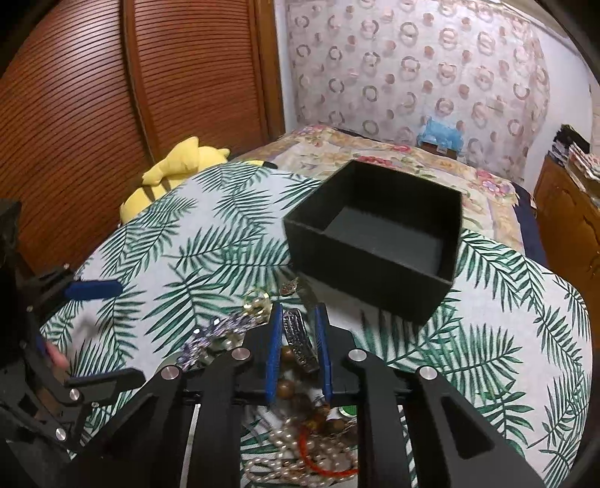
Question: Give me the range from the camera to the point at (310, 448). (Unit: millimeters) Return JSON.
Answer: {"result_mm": 97}

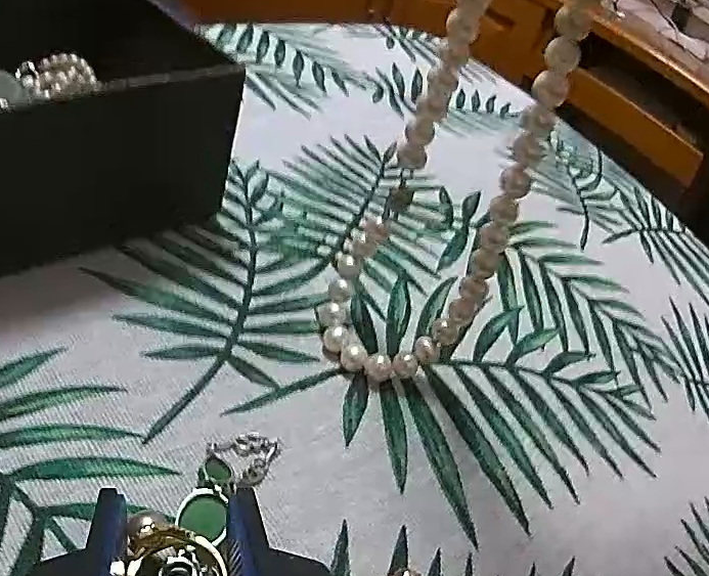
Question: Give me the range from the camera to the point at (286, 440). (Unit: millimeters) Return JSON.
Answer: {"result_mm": 155}

